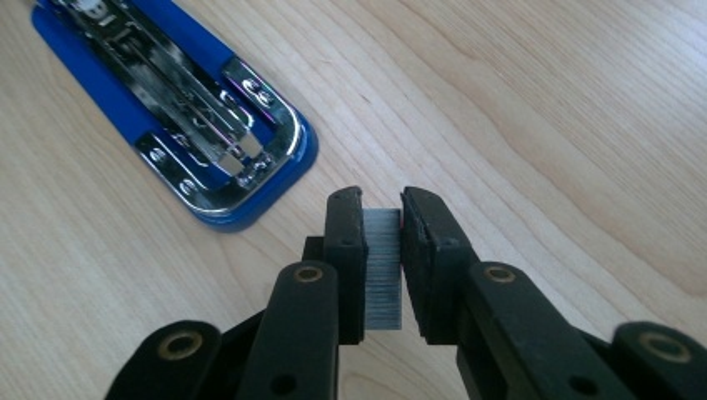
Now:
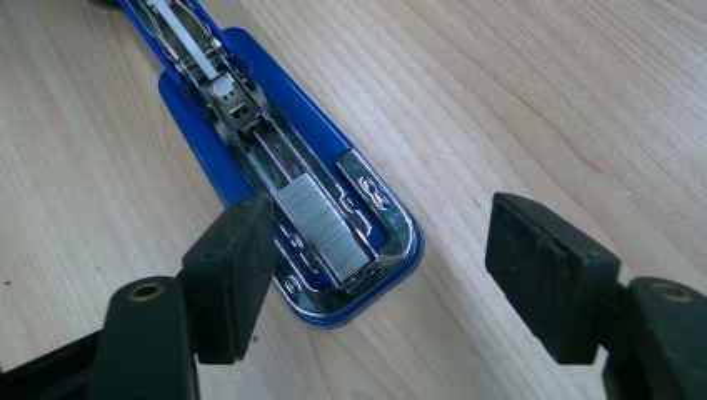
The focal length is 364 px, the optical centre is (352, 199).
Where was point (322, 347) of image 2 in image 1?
[231, 248]
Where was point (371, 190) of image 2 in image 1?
[255, 91]
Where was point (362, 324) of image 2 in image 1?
[267, 222]
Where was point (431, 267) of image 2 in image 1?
[326, 161]
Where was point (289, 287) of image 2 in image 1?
[185, 190]
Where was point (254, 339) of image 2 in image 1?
[164, 250]
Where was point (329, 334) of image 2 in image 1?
[237, 236]
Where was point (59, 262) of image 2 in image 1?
out of view
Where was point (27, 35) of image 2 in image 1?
out of view
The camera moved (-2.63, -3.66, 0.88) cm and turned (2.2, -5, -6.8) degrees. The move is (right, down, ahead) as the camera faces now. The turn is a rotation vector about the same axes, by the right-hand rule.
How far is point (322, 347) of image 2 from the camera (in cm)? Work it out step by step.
In image 1: (231, 248)
Lens distortion: small
Corrected for the turn = (231, 248) rotated by (-2.2, 5, 6.8) degrees = (259, 248)
Shift in y = 248 − 347 = -99 px
Pixels from centre = 248 − 199 = 49 px
Depth = (focal length × move down − pixels from centre × move ahead) / shift = (364 × (-3.66) − 49 × 0.88) / (-99) = (-1332.24 − 43.12) / (-99) = -1375.36 / (-99) = 13.9 cm
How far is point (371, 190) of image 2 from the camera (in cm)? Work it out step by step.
In image 1: (255, 91)
Lens distortion: small
Corrected for the turn = (255, 91) rotated by (-2.2, 5, 6.8) degrees = (301, 99)
Shift in y = 99 − 190 = -91 px
Pixels from centre = 99 − 199 = -100 px
Depth = (focal length × move down − pixels from centre × move ahead) / shift = (364 × (-3.66) − (-100) × 0.88) / (-91) = (-1332.24 − (-88)) / (-91) = -1244.24 / (-91) = 13.7 cm
